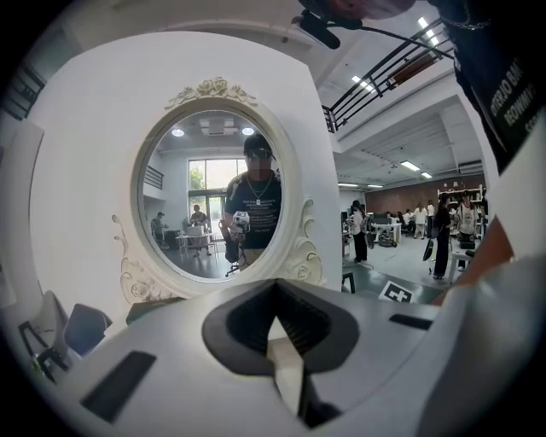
Of the spot at pixel <172, 297> and the spot at pixel <363, 151>, the camera is farther from the spot at pixel <363, 151>.
Of the spot at pixel <217, 276> and the spot at pixel <377, 169>, the camera is farther from the spot at pixel <377, 169>.
Of the spot at pixel <217, 105> and the spot at pixel <340, 237>, the camera is farther from the spot at pixel <340, 237>.
The distance between the lens and the spot at pixel <266, 232> is 15.3 inches.
